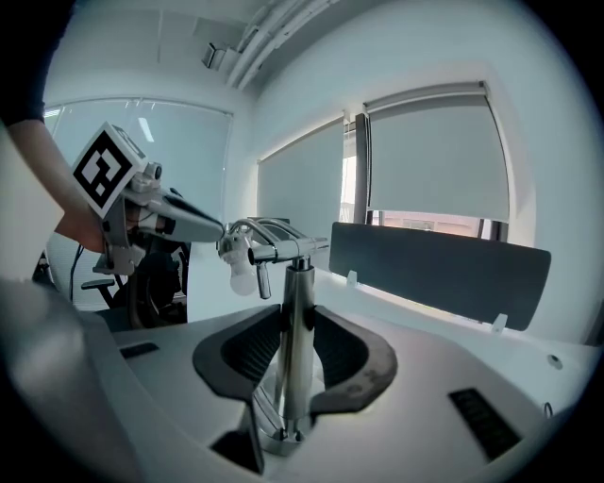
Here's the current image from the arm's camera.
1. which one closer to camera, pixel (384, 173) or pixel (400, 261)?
Pixel (400, 261)
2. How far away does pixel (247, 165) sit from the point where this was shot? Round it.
1.62 m
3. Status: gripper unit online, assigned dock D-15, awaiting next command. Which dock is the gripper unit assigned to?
D-15
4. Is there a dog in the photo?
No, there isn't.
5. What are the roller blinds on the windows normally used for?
They are used to block sunlight and give privacy.
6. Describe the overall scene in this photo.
A fisheye view shows an indoor room with pale walls, windows covered by roller blinds, and a dark panel standing along a white surface. In the middle is a shiny metal post with a metal fixture on top, rising in front of a dark gripper. On the left, a person's arm is near a device carrying a black-and-white square marker.
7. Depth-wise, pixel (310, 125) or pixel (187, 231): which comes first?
Pixel (187, 231)
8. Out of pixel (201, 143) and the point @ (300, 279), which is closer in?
The point @ (300, 279)
